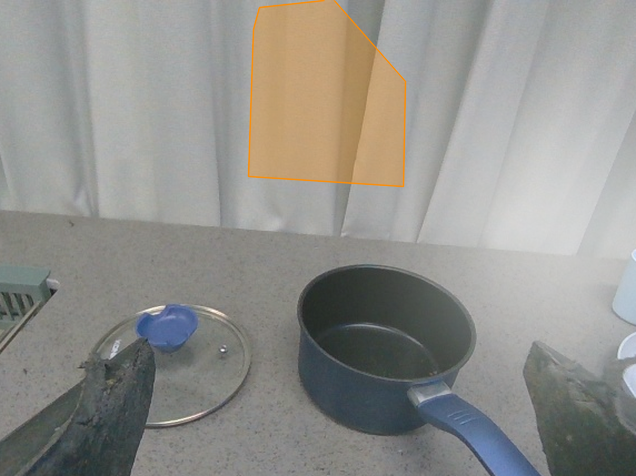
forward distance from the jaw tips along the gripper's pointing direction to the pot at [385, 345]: 0.318 m.
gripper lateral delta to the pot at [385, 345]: Right: 0.093 m.
